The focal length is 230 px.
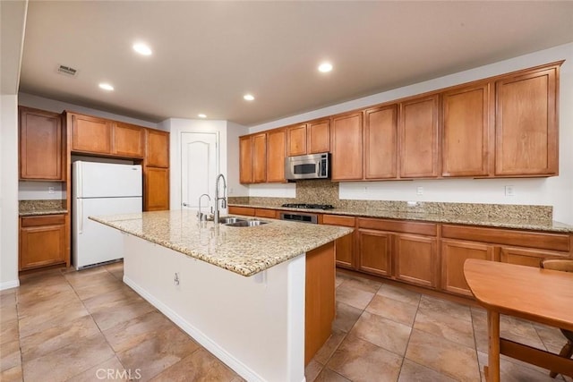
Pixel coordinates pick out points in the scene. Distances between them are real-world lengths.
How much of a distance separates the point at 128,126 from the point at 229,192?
6.68 ft

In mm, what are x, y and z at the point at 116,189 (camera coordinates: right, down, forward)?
(-2613, -28, 3568)

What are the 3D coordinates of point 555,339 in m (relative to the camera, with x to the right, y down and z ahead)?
(2.05, 1.13, 1.77)

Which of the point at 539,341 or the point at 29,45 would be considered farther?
the point at 29,45

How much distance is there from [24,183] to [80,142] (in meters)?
0.94

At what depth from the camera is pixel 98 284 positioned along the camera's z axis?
9.12ft

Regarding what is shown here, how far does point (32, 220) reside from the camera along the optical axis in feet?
10.0

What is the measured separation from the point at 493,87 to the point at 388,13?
1.43 metres

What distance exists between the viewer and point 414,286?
2629 millimetres

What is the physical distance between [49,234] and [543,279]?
495 centimetres

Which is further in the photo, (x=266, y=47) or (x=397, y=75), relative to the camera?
(x=397, y=75)

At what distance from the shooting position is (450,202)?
2.79 metres

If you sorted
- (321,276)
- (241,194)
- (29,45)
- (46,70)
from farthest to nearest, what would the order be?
(241,194) → (46,70) → (29,45) → (321,276)

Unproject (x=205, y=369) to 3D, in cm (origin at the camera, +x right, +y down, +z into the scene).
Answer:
(-52, 115, 150)

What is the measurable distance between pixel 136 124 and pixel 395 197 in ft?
15.1

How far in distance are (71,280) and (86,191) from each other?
118cm

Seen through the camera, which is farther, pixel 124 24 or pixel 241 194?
pixel 241 194

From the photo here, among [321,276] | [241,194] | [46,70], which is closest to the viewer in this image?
[321,276]

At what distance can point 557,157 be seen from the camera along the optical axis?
6.71ft

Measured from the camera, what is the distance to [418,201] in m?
3.01

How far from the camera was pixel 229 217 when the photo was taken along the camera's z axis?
246 centimetres

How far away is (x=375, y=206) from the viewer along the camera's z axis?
11.1ft

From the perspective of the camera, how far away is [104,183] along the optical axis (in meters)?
3.45
